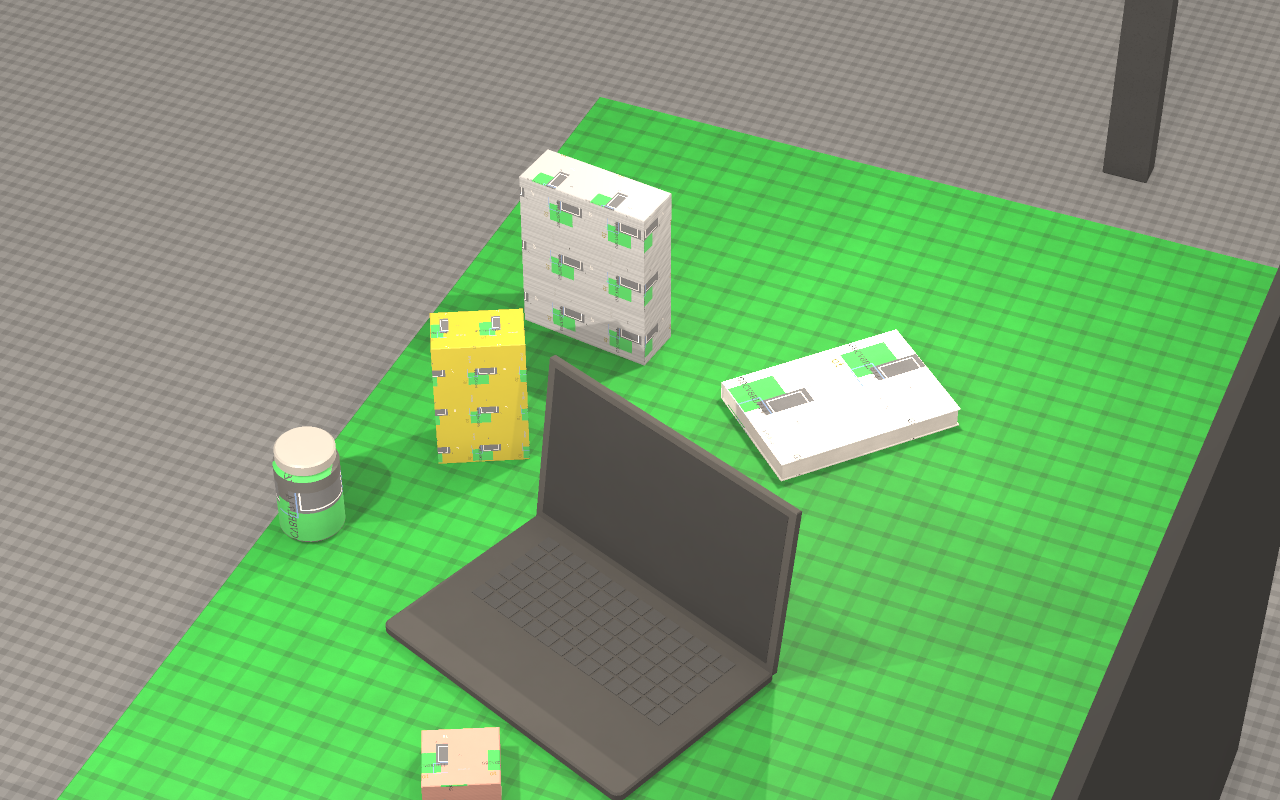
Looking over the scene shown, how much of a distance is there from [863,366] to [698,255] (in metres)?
0.29

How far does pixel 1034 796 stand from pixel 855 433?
1.675 ft

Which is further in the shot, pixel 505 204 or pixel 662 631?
pixel 505 204

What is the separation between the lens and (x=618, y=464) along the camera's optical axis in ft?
9.22

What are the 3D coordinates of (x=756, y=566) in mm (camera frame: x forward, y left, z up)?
(2719, -113, -162)

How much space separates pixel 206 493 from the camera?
418.4 centimetres

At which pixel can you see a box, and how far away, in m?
(461,764), 2.659 m

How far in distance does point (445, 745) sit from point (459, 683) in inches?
4.00

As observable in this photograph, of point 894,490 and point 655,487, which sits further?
point 894,490

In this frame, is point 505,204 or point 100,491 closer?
point 100,491

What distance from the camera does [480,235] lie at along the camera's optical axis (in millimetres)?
4649

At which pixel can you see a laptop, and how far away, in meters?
(617, 594), 2.849 meters

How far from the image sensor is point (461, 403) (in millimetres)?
2960

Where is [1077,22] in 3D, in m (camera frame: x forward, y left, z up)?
(5.115, -0.800, 0.690)

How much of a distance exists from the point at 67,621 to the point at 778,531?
162.8 centimetres

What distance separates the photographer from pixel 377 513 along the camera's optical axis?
2.96 meters

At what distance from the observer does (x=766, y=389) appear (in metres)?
3.07

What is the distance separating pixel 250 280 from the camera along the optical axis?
14.970ft

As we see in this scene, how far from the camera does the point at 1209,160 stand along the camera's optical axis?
15.740ft
